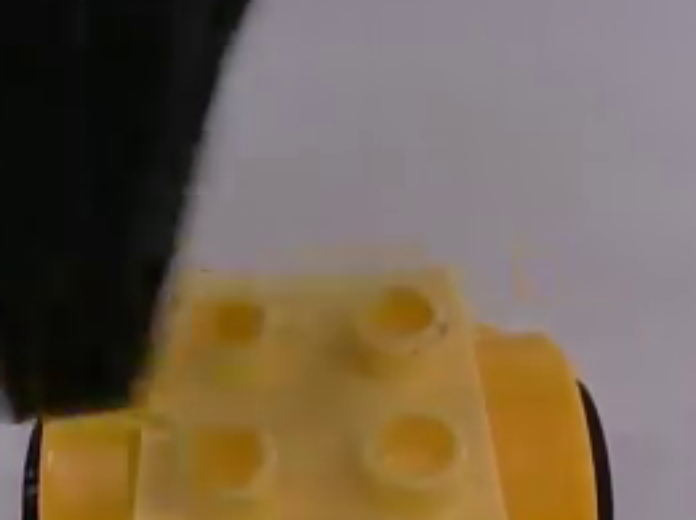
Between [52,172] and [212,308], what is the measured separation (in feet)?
0.123

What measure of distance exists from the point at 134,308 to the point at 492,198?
0.393ft

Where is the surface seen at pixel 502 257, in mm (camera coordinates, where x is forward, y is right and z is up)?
(172, 25, 0)

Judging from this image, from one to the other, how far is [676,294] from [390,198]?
0.167ft

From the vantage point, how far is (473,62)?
21.9 centimetres

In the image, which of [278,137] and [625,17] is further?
[625,17]

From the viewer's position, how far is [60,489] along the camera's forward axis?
98 millimetres

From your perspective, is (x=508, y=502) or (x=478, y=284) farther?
(x=478, y=284)

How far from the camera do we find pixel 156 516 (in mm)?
86

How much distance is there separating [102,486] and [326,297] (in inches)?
1.12

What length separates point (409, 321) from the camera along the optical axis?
0.340ft

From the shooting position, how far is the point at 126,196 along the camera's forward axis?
6.8 cm

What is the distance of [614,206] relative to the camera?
0.181 m

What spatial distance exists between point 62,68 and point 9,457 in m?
0.092

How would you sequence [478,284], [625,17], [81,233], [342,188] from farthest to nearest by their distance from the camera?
1. [625,17]
2. [342,188]
3. [478,284]
4. [81,233]

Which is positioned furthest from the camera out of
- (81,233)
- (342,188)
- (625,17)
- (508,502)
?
(625,17)

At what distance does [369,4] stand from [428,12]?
1.4 cm

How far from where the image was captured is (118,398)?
7.3 cm

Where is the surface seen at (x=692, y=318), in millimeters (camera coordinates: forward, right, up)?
(159, 52, -9)

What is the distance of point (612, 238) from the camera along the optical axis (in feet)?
0.572

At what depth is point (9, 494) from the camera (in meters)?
0.138

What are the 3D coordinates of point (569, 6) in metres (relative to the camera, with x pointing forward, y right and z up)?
(0.235, 0.048, 0.054)
